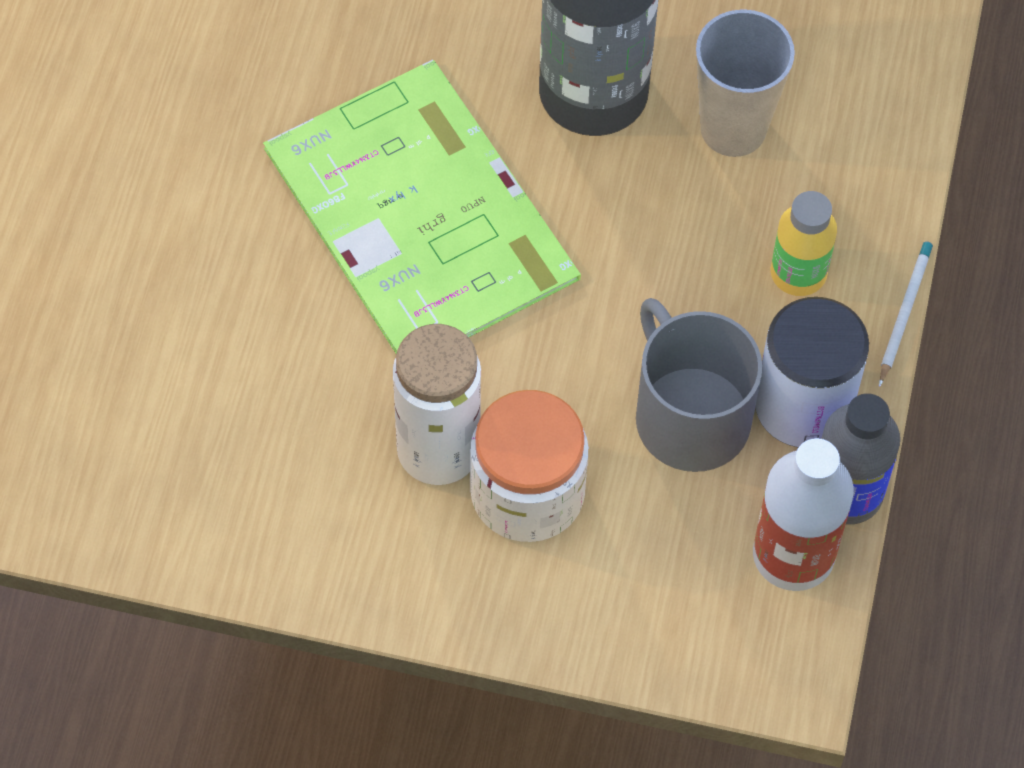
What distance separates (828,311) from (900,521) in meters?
1.04

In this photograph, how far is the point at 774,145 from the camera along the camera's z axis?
2.32m

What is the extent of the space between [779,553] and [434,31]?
54.6cm

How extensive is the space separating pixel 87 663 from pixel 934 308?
100.3 centimetres

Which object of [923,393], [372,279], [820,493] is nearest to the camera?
[820,493]

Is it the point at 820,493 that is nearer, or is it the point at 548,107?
the point at 820,493

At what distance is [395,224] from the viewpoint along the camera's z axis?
227.0 cm

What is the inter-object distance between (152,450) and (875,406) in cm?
54.1

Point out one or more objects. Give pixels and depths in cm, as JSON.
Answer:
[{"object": "jar", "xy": [436, 403], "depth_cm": 206.1}, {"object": "bottle", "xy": [865, 450], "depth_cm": 207.8}]

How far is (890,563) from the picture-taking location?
310.6 centimetres

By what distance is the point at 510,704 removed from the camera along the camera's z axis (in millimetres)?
3030

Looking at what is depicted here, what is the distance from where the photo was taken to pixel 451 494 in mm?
2178

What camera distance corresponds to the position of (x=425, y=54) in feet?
7.71

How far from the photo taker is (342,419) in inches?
86.80

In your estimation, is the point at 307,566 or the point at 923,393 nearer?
the point at 307,566

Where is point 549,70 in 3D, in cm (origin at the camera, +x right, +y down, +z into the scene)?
(2.9, -24.3, 227.1)

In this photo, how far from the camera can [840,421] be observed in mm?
2086

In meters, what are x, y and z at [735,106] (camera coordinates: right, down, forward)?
(0.170, -0.211, 2.230)
